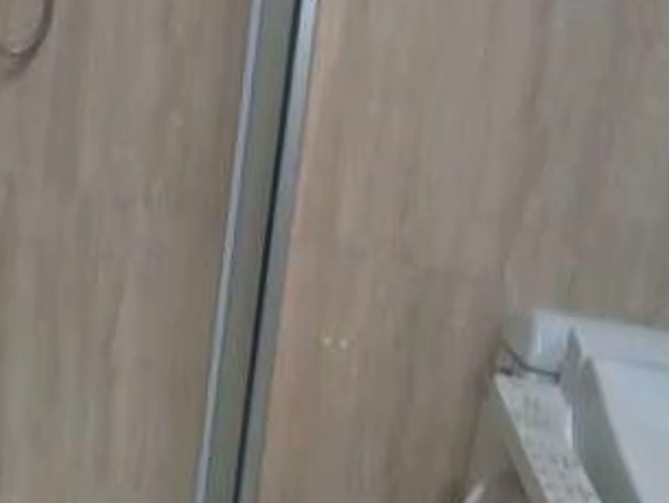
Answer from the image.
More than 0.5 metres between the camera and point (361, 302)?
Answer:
Yes
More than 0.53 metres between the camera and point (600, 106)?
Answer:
Yes
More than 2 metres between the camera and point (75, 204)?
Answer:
No
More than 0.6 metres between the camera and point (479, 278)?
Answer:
Yes
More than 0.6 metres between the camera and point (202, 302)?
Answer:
Yes
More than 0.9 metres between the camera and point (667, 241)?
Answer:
Yes
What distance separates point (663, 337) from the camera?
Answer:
That's 1.07 metres.
